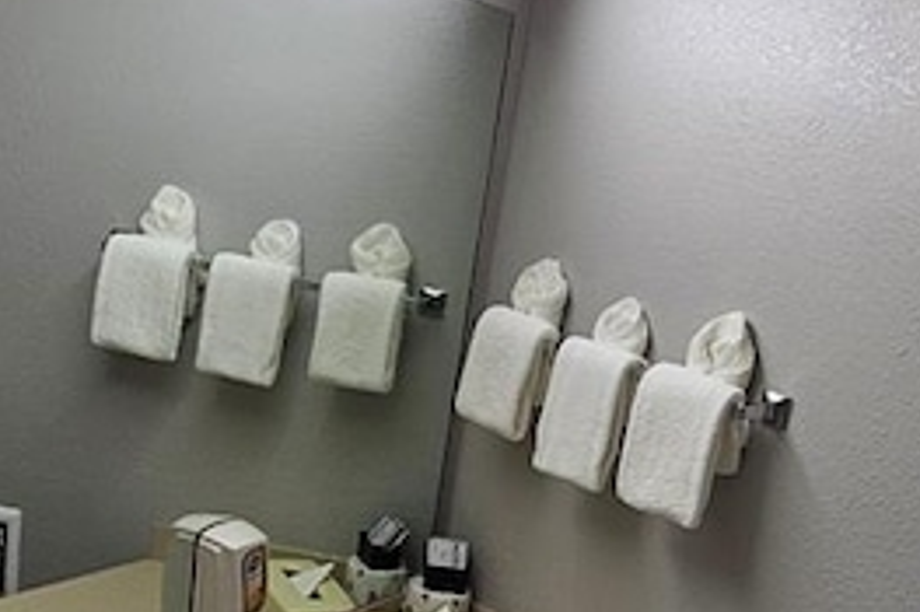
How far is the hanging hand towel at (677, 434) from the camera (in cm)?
154.4
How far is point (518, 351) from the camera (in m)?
1.805
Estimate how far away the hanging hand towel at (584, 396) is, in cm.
166.2
